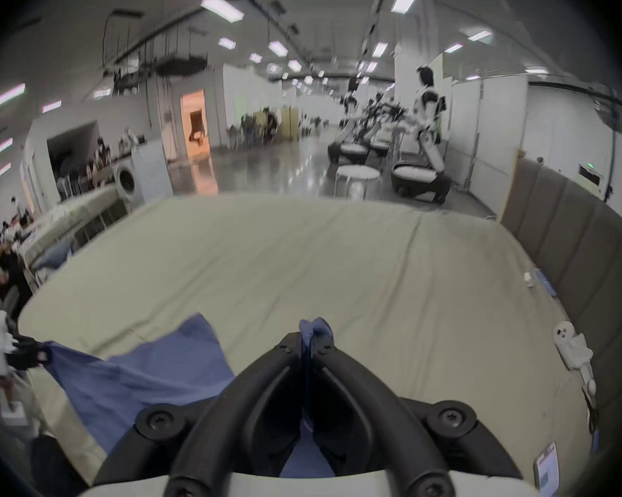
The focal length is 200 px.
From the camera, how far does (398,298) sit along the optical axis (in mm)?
407

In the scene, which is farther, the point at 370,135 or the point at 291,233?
the point at 370,135

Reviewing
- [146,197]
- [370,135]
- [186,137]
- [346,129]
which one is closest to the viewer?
[146,197]

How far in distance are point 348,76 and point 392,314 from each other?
7.914m

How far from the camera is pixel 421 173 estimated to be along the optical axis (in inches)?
78.37

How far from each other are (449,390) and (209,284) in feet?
1.750

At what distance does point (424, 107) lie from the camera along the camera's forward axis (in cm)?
160.9

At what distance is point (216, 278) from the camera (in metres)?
0.458

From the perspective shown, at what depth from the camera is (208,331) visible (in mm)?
331

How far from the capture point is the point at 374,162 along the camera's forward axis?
151.58 inches

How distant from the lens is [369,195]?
1.356 m

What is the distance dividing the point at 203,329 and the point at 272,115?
7630mm

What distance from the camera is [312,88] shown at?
5.664 m

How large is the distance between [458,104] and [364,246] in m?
3.923

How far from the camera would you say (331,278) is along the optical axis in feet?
1.515

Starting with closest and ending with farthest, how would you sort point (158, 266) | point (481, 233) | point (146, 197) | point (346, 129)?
point (158, 266), point (481, 233), point (146, 197), point (346, 129)

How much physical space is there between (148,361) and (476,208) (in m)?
3.156

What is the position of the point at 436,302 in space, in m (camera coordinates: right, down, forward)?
(0.279, 0.118, 0.390)

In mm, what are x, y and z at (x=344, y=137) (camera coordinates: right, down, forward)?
(622, -2037, 3387)

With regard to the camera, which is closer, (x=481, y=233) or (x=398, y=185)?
(x=481, y=233)

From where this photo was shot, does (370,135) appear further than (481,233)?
Yes

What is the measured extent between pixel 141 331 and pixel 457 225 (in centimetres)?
107.5

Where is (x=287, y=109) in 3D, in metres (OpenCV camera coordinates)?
(-0.783, -4.830, 6.075)
